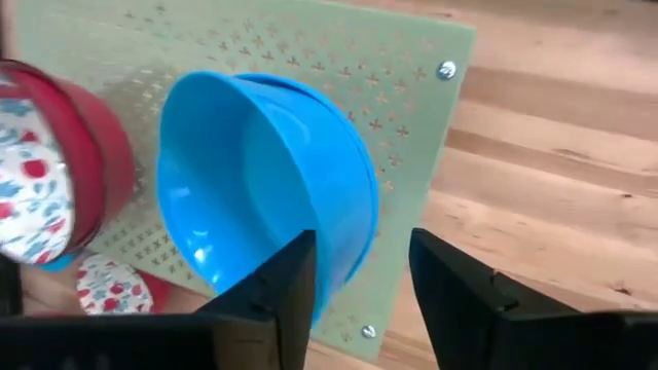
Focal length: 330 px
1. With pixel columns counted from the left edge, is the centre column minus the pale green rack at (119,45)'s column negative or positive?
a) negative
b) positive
b)
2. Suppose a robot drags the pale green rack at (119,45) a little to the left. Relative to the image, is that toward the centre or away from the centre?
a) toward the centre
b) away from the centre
b)
